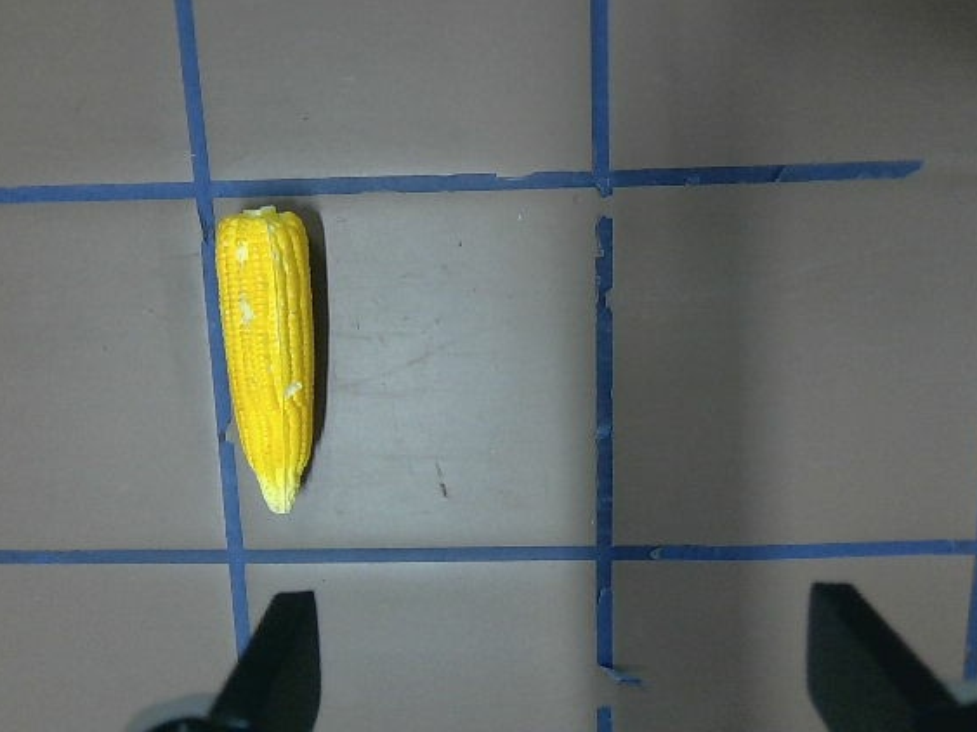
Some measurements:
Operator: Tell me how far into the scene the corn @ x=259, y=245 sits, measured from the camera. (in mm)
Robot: 443 millimeters.
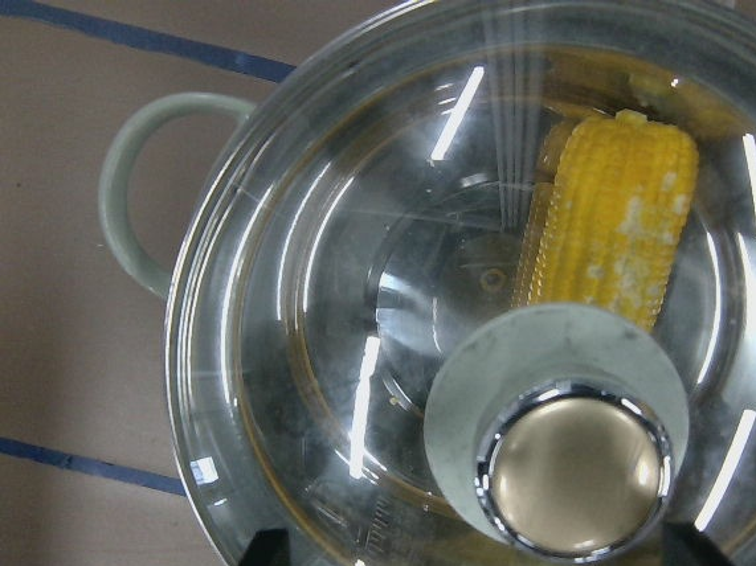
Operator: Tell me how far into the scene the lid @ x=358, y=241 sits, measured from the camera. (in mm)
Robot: 275 millimeters.
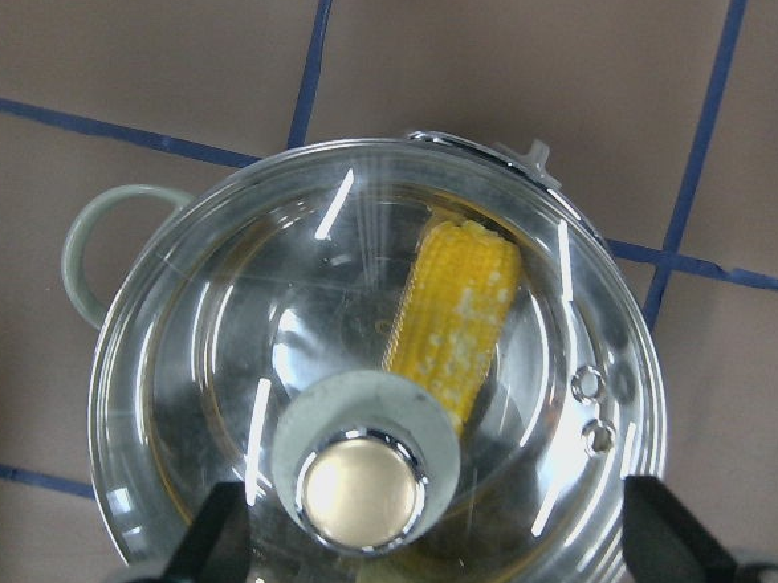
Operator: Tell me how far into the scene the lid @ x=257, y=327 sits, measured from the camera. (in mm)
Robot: 339 millimeters.
